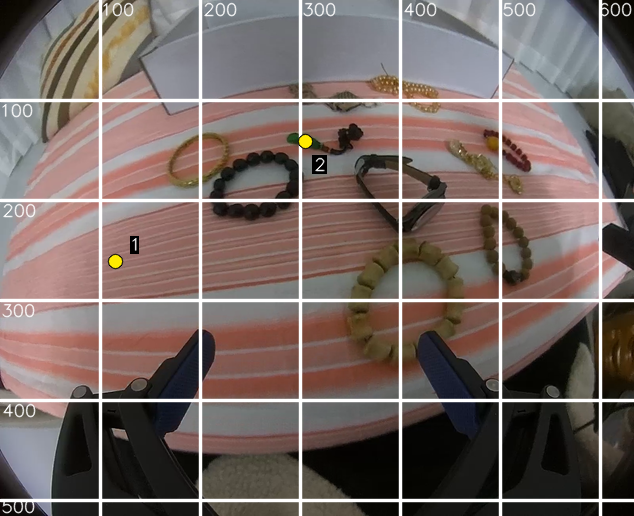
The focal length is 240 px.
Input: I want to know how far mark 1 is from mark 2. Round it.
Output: That's roughly 21 cm.
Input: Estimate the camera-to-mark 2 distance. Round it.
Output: Roughly 20 cm from the viewpoint.
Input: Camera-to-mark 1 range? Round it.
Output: 17 cm from the camera.
